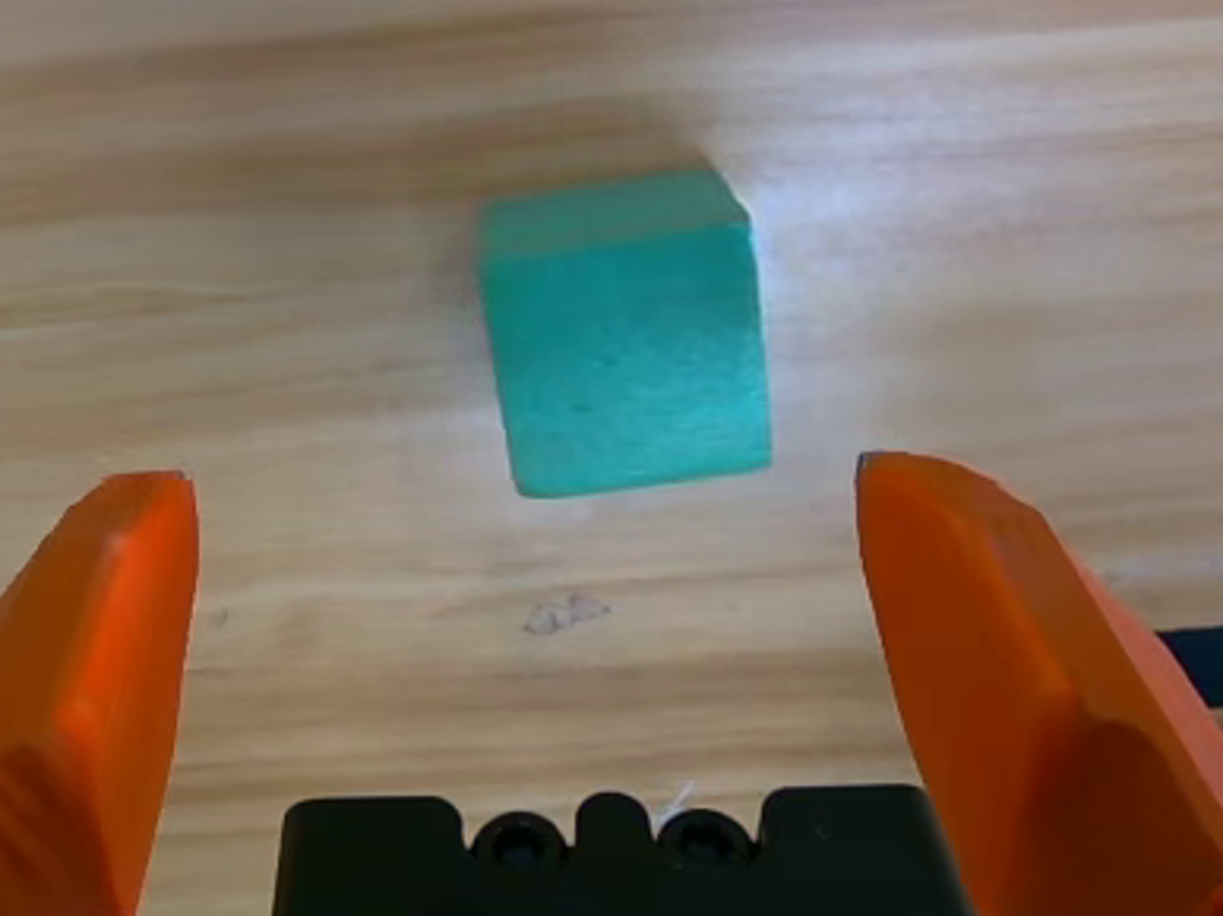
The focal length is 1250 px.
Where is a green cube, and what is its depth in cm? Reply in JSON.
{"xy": [620, 285], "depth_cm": 18.2}
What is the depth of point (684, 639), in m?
0.252
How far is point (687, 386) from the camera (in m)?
0.187
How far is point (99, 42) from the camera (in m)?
0.212
